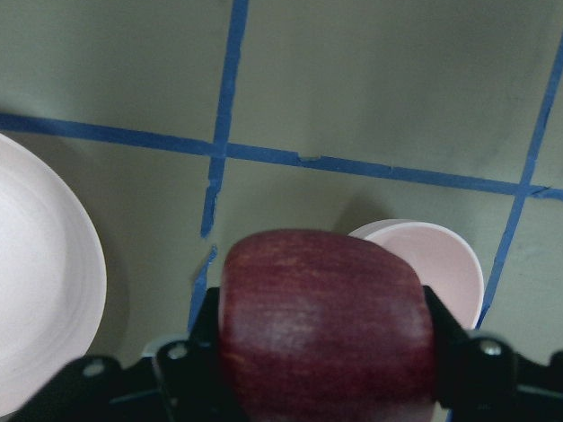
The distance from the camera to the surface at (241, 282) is 13.4 centimeters.
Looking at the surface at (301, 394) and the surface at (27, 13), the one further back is the surface at (27, 13).
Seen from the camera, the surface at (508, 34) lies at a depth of 29.6 centimeters.
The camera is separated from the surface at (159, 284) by 29.4 centimeters.
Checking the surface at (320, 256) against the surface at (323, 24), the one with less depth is the surface at (320, 256).
